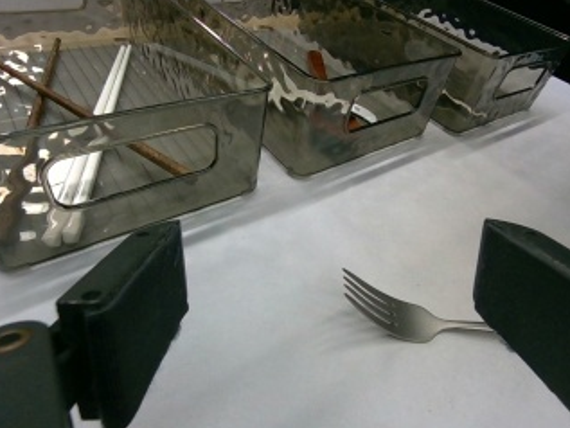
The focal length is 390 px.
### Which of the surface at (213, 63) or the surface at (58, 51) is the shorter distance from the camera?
the surface at (213, 63)

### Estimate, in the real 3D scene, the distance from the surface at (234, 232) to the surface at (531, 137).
0.327 metres

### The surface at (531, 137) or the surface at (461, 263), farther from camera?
the surface at (531, 137)

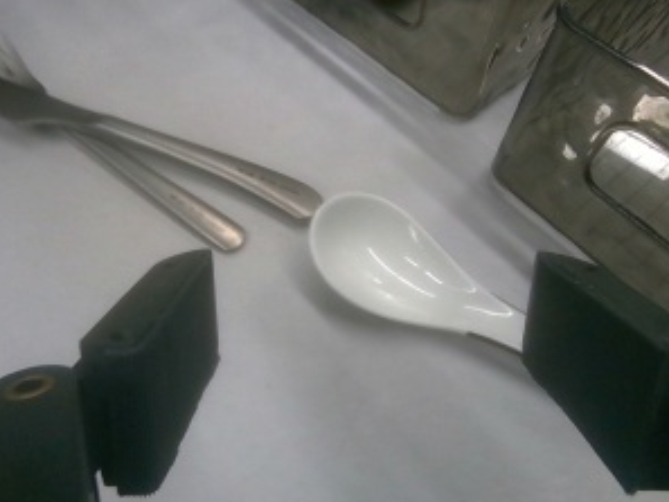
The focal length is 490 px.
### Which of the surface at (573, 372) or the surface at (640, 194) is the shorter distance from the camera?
the surface at (573, 372)

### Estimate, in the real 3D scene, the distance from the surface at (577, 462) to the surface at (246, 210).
0.152 metres

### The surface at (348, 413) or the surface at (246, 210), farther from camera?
the surface at (246, 210)

